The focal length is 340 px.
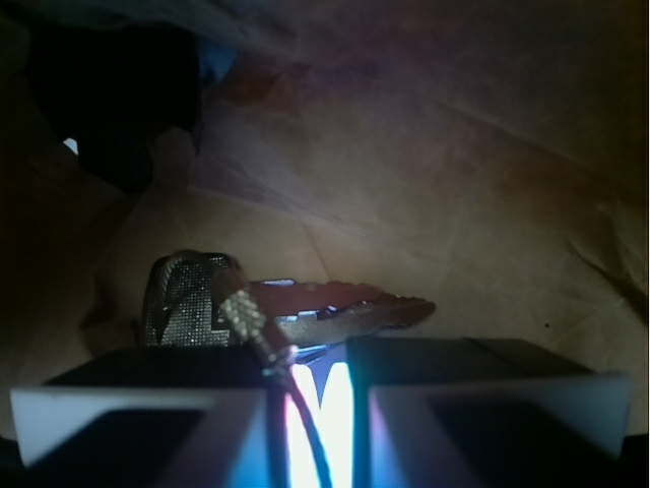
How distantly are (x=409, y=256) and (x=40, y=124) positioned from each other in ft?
0.290

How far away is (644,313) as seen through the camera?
71mm

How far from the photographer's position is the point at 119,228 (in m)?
0.078

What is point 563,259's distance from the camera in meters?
0.076

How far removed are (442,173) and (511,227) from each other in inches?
0.83

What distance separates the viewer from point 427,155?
0.074m

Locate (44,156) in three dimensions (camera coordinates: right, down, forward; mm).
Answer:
(-60, -21, 71)

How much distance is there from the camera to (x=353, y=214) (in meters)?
0.079

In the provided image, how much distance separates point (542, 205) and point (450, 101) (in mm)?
32

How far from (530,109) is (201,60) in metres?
0.064

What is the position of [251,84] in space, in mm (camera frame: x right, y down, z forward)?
(-12, -34, 69)

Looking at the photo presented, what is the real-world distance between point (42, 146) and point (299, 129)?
5.8 cm

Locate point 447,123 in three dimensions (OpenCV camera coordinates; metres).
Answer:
(0.029, -0.026, 0.069)

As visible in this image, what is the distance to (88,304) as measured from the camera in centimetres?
7.4

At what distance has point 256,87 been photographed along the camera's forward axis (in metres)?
0.069

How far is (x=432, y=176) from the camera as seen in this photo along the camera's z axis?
76 mm

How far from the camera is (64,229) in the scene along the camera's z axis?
0.075 metres
